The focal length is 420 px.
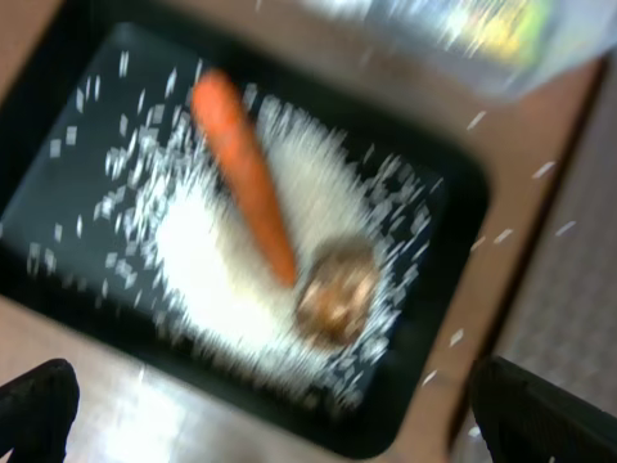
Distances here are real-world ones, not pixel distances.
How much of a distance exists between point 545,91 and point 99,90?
0.307 metres

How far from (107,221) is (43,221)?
0.127 feet

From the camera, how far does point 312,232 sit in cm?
26.7

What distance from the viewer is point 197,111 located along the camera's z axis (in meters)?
0.243

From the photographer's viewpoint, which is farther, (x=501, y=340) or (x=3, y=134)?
(x=501, y=340)

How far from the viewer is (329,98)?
0.842 ft

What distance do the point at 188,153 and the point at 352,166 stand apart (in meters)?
0.107

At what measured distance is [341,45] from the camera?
29.0cm

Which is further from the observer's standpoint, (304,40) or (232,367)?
(304,40)

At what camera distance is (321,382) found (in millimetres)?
259

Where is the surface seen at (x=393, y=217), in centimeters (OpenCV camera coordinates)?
(5.5, -0.9, 27.8)

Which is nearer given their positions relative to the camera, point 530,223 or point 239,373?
point 239,373

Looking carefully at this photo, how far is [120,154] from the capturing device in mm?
253

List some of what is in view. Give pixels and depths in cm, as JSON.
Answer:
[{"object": "orange carrot", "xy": [247, 172], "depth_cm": 24.3}, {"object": "black tray", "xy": [3, 193], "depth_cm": 23.4}]

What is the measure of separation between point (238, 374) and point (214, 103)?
163 mm

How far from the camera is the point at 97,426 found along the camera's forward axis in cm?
23.5

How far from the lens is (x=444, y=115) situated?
296 mm

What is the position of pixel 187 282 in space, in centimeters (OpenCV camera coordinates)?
(-7.5, 3.1, 25.2)
